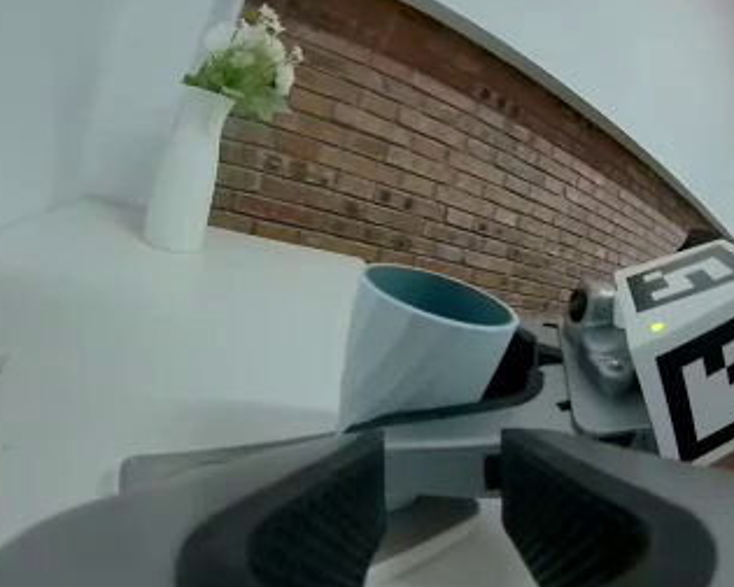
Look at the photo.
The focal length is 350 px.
<question>Tell me which of the point at (499, 203) and the point at (264, 203) is more distant from the lens.
Options: the point at (264, 203) | the point at (499, 203)</question>
<answer>the point at (499, 203)</answer>
<question>Tell me which of the point at (655, 12) and the point at (231, 399) is more distant from the lens.
Options: the point at (231, 399) | the point at (655, 12)</question>
<answer>the point at (655, 12)</answer>
<question>Tell me which of the point at (588, 136) and the point at (245, 159) is more distant from the lens.
Options: the point at (245, 159) | the point at (588, 136)</question>
<answer>the point at (588, 136)</answer>
<question>6 centimetres — is the point at (565, 378) closer than that to the camera?
Options: No | Yes</question>
<answer>No</answer>
<question>how far apart the point at (655, 12) and the point at (499, 203)
Options: 186.3 centimetres | 100.8 centimetres</question>
<answer>100.8 centimetres</answer>
